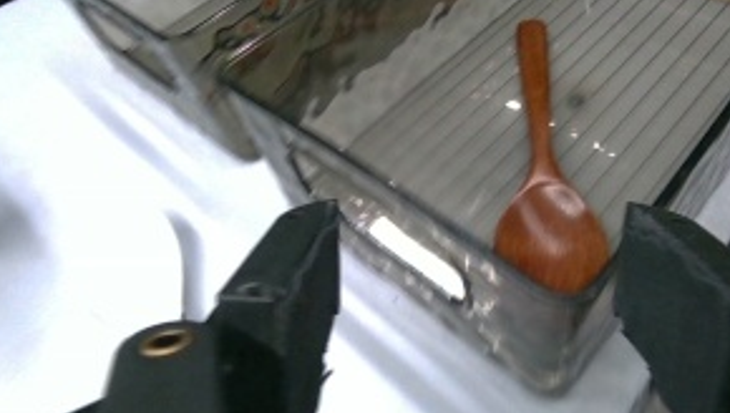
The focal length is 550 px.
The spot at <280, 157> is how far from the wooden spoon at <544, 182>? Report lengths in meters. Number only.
0.106

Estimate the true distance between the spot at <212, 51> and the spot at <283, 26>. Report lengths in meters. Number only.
0.036

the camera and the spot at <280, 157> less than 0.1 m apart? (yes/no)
no

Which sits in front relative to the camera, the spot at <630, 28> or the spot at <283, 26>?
spot at <283, 26>

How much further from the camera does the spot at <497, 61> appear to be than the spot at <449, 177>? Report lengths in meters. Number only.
0.040

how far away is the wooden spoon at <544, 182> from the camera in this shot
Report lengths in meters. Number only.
0.217

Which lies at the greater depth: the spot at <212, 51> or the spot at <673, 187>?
spot at <212, 51>

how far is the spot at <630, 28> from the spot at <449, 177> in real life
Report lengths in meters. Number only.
0.138

